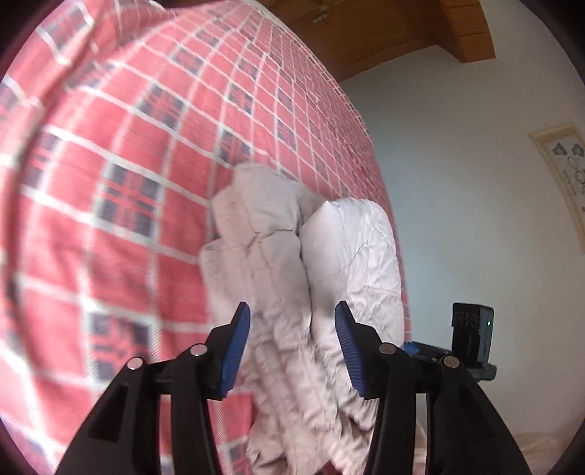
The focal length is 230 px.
the plaid bed cover at (128, 164) camera distance (inches):
4
depth offset pixel (187, 88) relative to pixel (447, 386) (inches):
4
direct distance the white wall at (456, 183)–the plaid bed cover at (128, 164) (inches):
59
camera-nearest of pixel (136, 284) and the white wall at (456, 183):
pixel (136, 284)
further back: pixel (124, 337) or pixel (237, 402):
pixel (237, 402)
